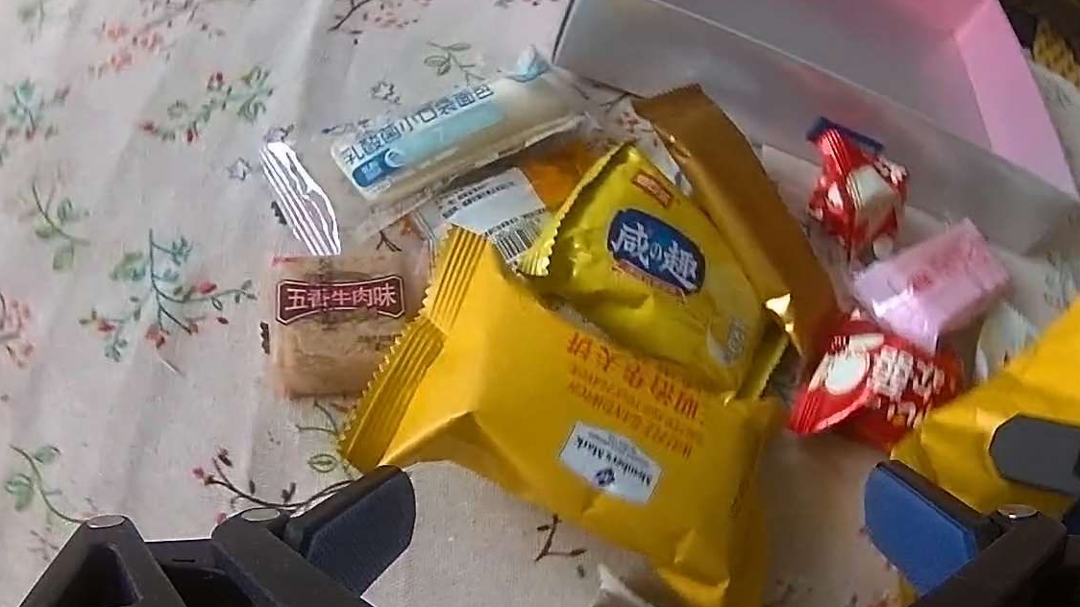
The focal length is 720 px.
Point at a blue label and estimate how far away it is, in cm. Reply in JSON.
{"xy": [641, 243], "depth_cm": 20.3}
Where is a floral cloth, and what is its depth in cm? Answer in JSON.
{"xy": [198, 0], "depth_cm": 23.3}
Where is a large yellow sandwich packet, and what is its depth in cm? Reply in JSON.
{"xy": [491, 381], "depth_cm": 15.1}
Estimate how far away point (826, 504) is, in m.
0.21
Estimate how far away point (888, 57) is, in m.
0.37
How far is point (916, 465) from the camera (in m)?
0.17
